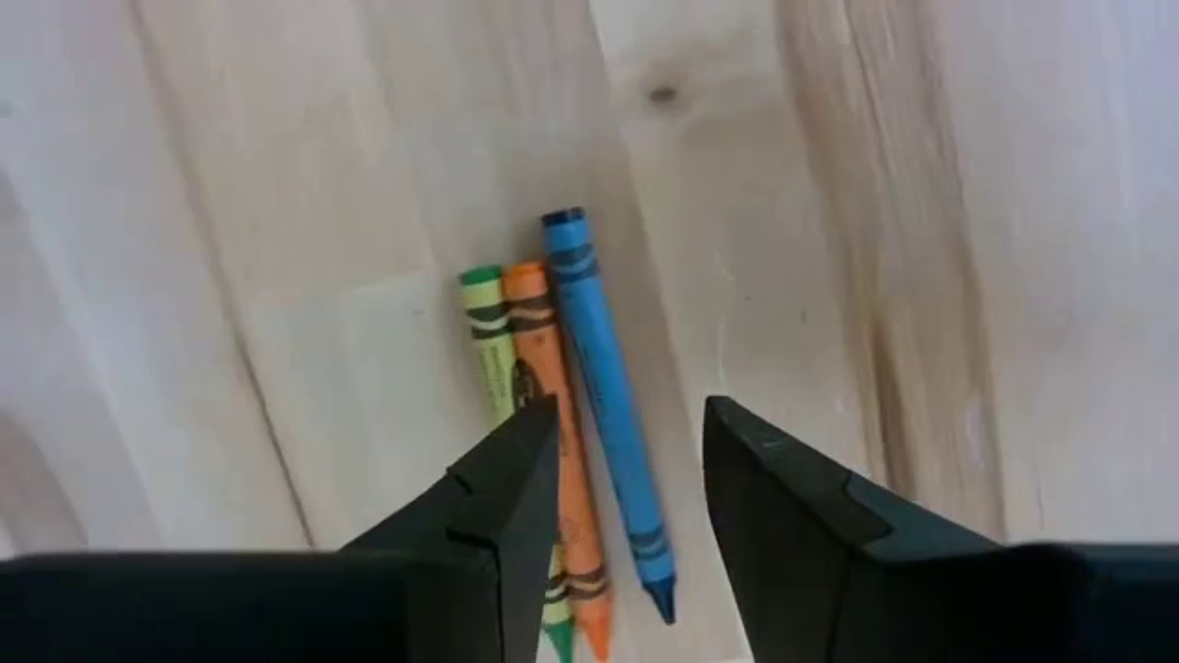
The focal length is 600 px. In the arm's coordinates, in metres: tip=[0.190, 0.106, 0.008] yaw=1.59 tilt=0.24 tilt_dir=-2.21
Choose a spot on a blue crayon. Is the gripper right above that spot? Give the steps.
Blue crayon: at (608, 441)
Where the gripper would land: (648, 402)
Error right in the image ≈ -0.007 m
Error up in the image ≈ -0.006 m
Image right, in the arm's axes = (cos(yaw), sin(yaw)) = (cos(1.59), sin(1.59)) = (-0.019, 1.000)
Image up, in the arm's axes = (-sin(yaw), cos(yaw)) = (-1.000, -0.019)
Move = error right × image right + error up × image up = -0.007 × (-0.019, 1.000) + (-0.006) × (-1.000, -0.019) = (0.006, -0.007) m
Goal = tip + move = (0.190, 0.106) + (0.006, -0.007) = (0.196, 0.099) m
Length of the move = √(0.006² + (-0.007)²) = 0.009 m
Lined up (within 0.02 m)? 0.009 < 0.02, so yes
